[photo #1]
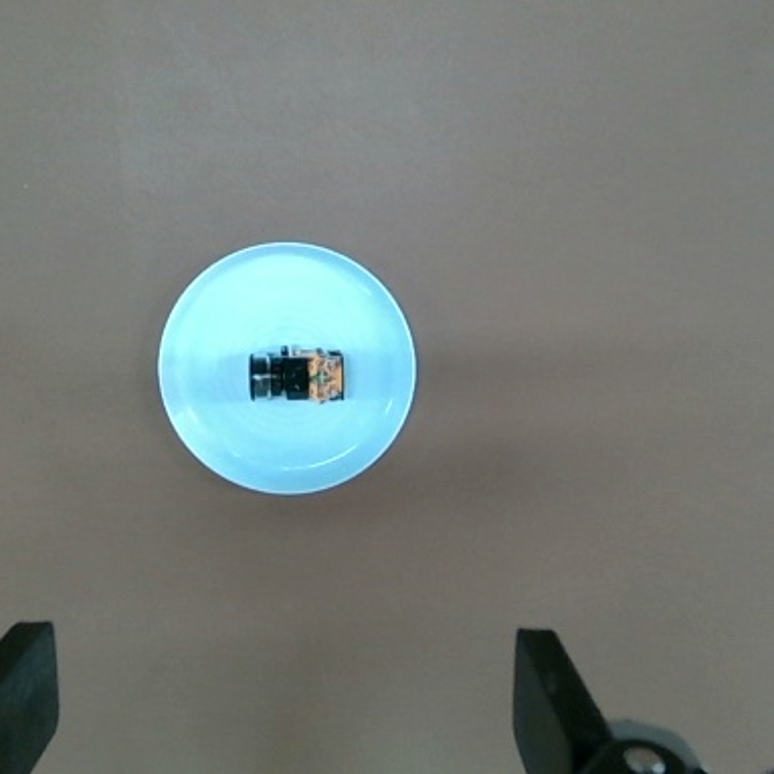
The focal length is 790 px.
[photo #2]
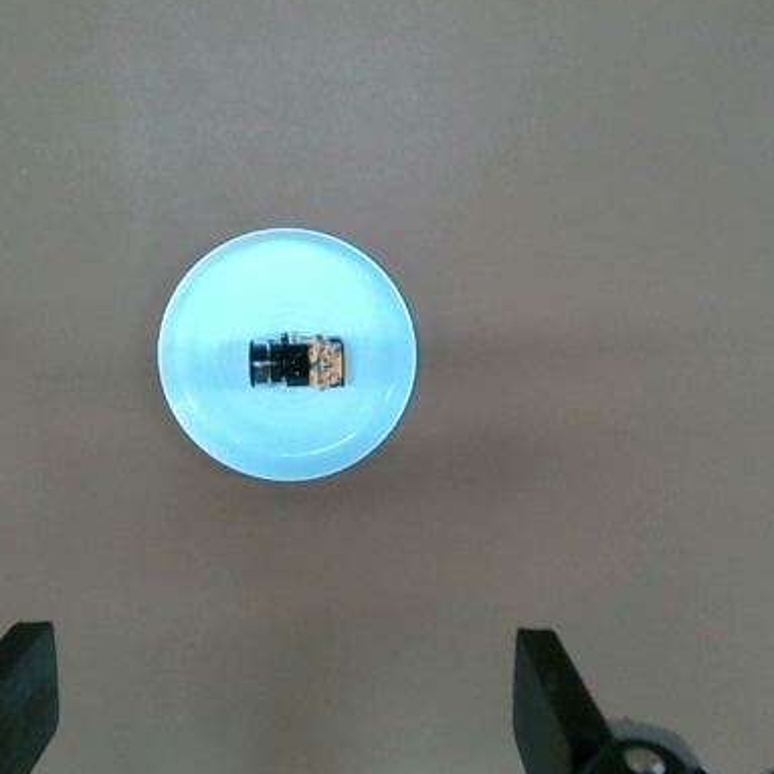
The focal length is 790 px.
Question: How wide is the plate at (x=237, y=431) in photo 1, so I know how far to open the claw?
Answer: around 186mm

